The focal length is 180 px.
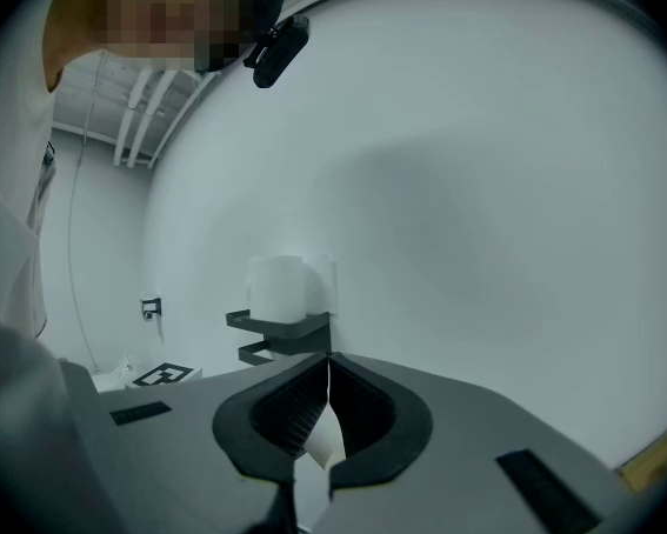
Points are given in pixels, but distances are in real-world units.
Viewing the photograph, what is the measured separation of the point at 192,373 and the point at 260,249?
0.270 metres

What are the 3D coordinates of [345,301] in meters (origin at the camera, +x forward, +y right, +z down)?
(0.276, 0.018, 0.055)

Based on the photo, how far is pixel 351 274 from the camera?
27.3 cm

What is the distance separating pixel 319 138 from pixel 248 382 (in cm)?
39.6

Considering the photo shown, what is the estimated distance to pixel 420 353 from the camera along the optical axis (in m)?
0.221

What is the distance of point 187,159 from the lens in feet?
2.296

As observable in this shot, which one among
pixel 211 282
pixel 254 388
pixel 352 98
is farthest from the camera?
pixel 211 282

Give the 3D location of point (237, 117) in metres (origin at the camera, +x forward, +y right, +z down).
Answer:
(0.490, -0.359, -0.553)

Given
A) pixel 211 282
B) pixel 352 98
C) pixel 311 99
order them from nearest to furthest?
pixel 352 98 → pixel 311 99 → pixel 211 282

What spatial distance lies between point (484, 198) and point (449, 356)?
0.221 metres

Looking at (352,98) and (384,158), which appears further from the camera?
(352,98)

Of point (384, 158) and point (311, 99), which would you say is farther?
point (311, 99)

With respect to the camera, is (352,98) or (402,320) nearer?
(402,320)

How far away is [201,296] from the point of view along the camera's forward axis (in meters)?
0.491

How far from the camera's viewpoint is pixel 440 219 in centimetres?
21.6

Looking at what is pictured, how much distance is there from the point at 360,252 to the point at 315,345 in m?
0.176

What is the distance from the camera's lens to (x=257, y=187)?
38.4 cm

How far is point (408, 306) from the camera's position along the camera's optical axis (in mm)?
233

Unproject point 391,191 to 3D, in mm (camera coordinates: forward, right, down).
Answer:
(248, 87, -114)

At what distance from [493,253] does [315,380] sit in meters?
0.249

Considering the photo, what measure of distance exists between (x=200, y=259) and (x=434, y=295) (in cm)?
63.9

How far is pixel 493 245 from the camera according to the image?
0.183 metres

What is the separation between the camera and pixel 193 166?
2.069 ft
